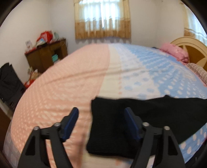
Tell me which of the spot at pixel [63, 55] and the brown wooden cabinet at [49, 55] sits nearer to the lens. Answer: The nearer one is the brown wooden cabinet at [49, 55].
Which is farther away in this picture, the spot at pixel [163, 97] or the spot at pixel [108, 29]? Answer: The spot at pixel [108, 29] is deeper.
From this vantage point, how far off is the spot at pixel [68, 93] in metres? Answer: I'd estimate 0.23 m.
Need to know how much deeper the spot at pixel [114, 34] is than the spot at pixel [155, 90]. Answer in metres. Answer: The spot at pixel [114, 34] is farther by 1.47 m.
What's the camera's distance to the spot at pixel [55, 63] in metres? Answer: Roughly 1.68 m.
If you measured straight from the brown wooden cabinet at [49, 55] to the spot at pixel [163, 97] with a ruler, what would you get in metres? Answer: The distance is about 1.90 m.
